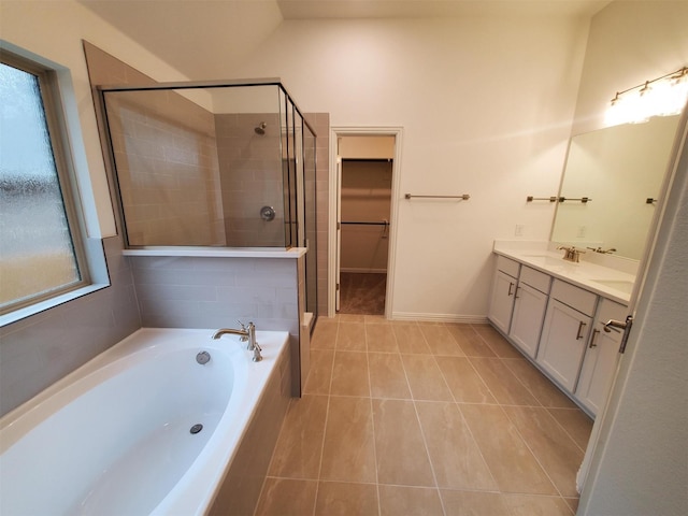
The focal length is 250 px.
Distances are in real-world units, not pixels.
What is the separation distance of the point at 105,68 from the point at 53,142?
50cm

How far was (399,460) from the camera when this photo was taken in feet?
4.41

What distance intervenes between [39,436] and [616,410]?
208 cm

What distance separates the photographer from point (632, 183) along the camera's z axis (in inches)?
74.1

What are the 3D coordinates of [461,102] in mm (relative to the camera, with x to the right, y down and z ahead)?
(1120, -1477, 2371)

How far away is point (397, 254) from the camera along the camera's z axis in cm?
272

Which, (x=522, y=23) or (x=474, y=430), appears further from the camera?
(x=522, y=23)

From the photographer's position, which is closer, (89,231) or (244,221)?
(89,231)

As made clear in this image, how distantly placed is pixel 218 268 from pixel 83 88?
1101mm

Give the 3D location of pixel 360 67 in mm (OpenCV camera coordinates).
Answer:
(157, -1800, 2352)

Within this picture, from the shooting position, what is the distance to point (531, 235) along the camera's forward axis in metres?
2.60

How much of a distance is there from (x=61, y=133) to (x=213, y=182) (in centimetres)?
118

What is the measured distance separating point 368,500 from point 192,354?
3.94 feet

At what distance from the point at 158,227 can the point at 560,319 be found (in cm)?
298

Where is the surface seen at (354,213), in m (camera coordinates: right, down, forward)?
(0.19, -0.82, 4.55)

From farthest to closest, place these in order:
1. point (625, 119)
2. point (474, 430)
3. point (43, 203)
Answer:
point (625, 119) → point (474, 430) → point (43, 203)

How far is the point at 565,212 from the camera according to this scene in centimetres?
243

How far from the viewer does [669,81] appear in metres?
1.66

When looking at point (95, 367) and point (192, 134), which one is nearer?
point (95, 367)

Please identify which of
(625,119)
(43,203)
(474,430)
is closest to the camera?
(43,203)

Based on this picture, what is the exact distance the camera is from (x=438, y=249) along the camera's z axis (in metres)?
2.69

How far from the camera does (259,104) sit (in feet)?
6.28

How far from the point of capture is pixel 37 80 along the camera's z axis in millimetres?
1147
